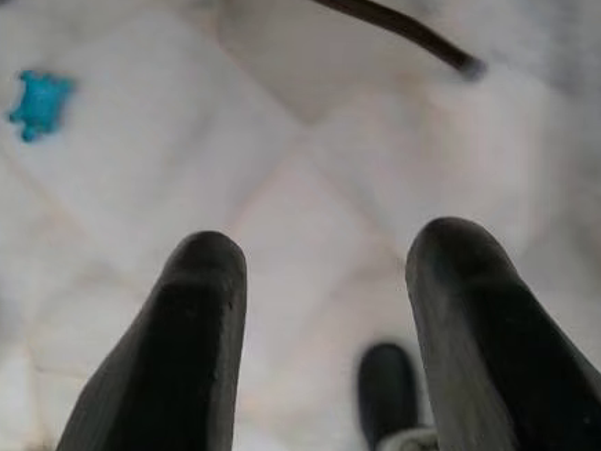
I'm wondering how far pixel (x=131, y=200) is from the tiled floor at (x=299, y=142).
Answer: Around 21.5 centimeters, point to point.
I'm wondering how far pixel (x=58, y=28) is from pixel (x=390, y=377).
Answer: Around 61.3 centimeters, point to point.
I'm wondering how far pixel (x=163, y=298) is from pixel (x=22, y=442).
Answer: Around 70.9 centimeters, point to point.
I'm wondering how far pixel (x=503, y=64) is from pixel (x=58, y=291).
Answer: Around 59.5 centimeters, point to point.
